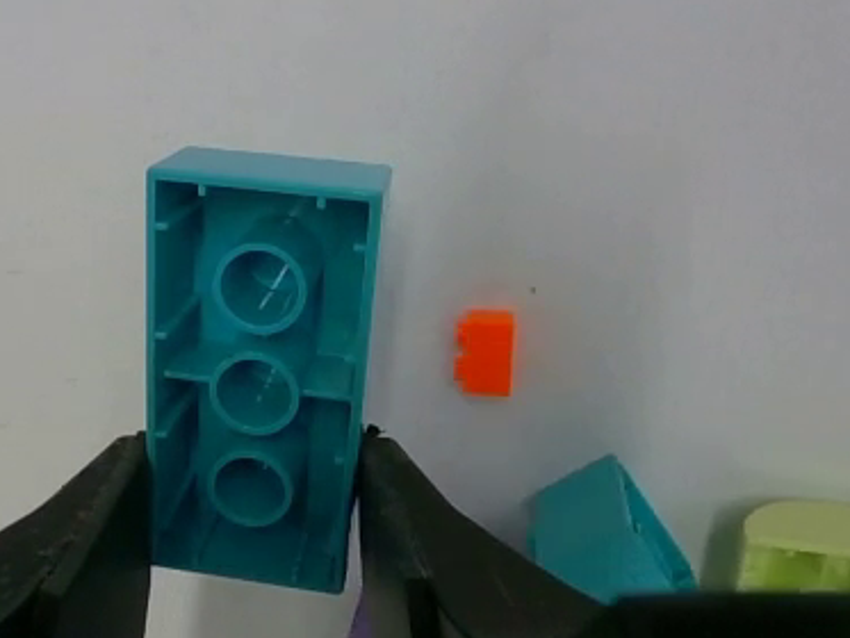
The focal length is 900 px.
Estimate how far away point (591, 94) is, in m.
0.165
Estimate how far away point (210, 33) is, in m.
0.178
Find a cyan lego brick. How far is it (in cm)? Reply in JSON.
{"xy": [260, 238], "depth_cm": 12.1}
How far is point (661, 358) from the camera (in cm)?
17.7
